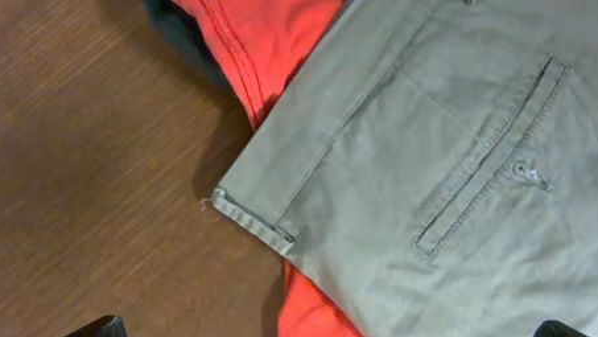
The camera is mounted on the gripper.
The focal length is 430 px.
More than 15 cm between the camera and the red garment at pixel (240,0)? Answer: yes
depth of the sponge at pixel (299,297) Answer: not in this picture
